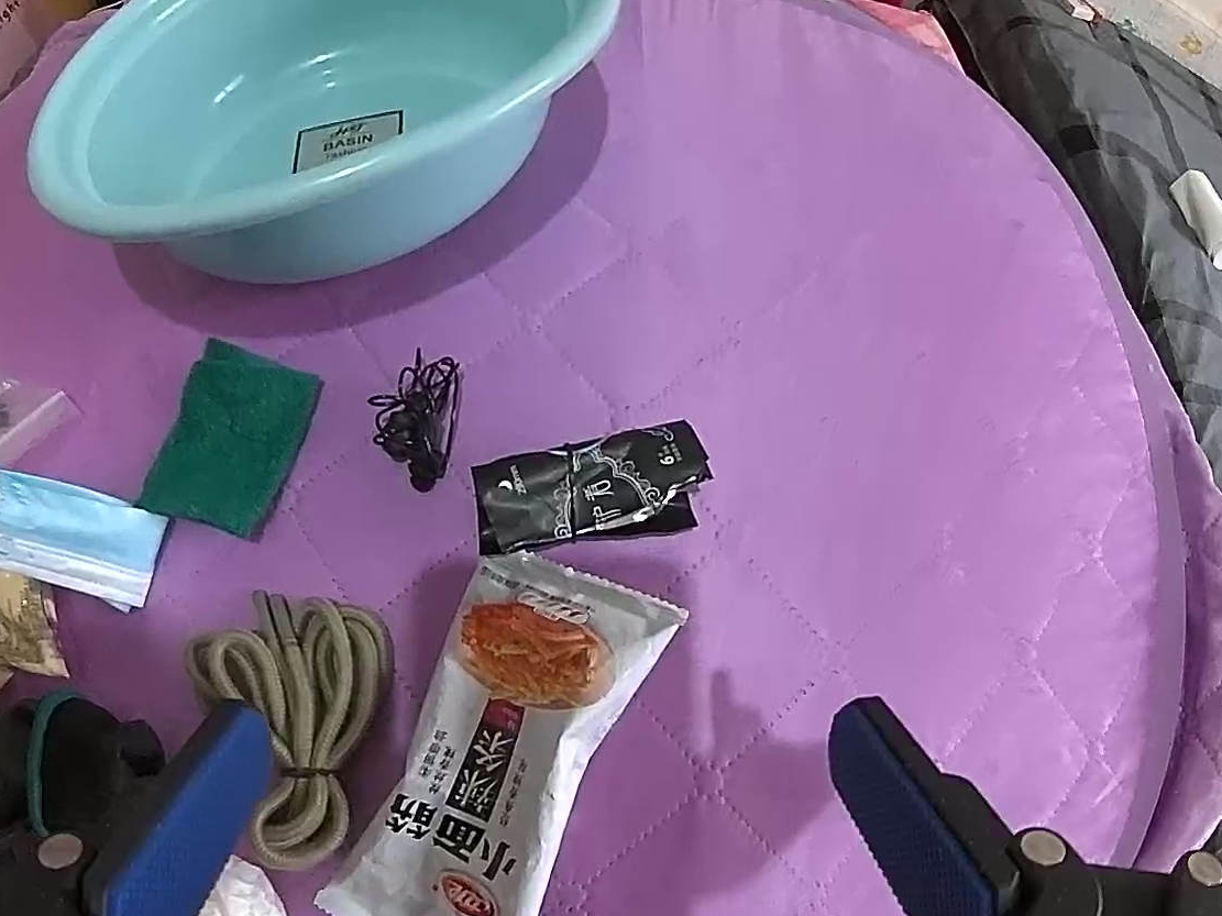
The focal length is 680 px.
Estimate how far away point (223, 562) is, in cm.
24.1
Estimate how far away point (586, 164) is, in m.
0.295
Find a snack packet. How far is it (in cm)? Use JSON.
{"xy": [515, 770], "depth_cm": 19.3}
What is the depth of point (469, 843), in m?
0.191
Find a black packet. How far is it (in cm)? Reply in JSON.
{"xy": [592, 484], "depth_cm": 22.1}
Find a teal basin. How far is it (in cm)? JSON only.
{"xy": [339, 77], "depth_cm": 32.0}
